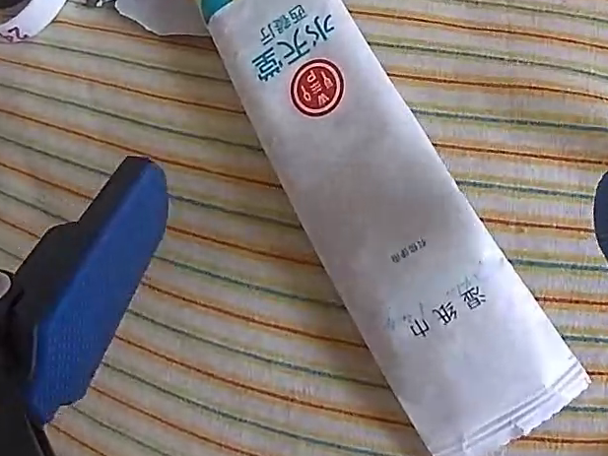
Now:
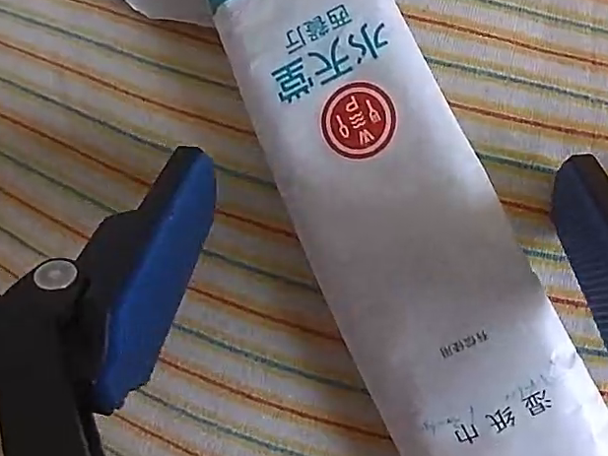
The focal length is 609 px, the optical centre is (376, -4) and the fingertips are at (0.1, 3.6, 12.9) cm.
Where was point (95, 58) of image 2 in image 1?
[117, 70]
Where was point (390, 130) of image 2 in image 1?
[340, 92]
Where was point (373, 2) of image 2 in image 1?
[323, 0]
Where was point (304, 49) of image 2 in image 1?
[274, 40]
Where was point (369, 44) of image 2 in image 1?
[320, 31]
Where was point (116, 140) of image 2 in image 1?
[138, 130]
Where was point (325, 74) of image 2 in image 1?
[290, 56]
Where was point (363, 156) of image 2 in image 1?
[322, 114]
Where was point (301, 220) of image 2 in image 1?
[281, 169]
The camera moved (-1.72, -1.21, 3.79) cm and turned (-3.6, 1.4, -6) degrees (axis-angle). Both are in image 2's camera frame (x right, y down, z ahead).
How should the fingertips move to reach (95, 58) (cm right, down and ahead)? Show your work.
Same point in image 1: (117, 70)
Lens distortion: significant, but it mostly cancels in the depth
Without the rotation = (117, 70) rotated by (3.6, -1.4, 6) degrees = (96, 4)
Disparity in y = 4 - 58 = -54 px
Pixels from centre = 4 - (-4) = 8 px
Depth = (focal length * move down - pixels from centre * move ahead) / disparity = (609 * (-1.21) - 8 * 3.79) / (-54) = (-736.89 - 30.32) / (-54) = -767.21 / (-54) = 14.2 cm
Right of the camera ≈ -7.1 cm
Down from the camera ≈ 1.6 cm
From the fingertips = (right, down, depth) - fingertips = (-7.1, 1.6, 14.2) - (0.1, 3.6, 12.9) = (-7.2, -2.0, 1.3) cm
If I closed now, would that point be between the fingertips? no
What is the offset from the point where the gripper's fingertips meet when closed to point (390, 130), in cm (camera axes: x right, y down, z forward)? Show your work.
Same point in image 1: (340, 92)
Lens distortion: small
Without the rotation = (340, 92) rotated by (3.6, -1.4, 6) degrees = (318, 48)
Disparity in y = 48 - 130 = -82 px
Pixels from centre = 48 - (-4) = 52 px
Depth = (focal length * move down - pixels from centre * move ahead) / disparity = (609 * (-1.21) - 52 * 3.79) / (-82) = (-736.89 - 197.08) / (-82) = -933.97 / (-82) = 11.4 cm
Right of the camera = (x - centre x) * depth / focal length = (390 - 376) * 11.4 / 609 = 0.3 cm
Down from the camera = (y - centre y) * depth / focal length = (130 - (-4)) * 11.4 / 609 = 2.5 cm
From the fingertips = (right, down, depth) - fingertips = (0.3, 2.5, 11.4) - (0.1, 3.6, 12.9) = (0.2, -1.1, -1.5) cm
If I closed now, would that point be between the fingertips? maybe
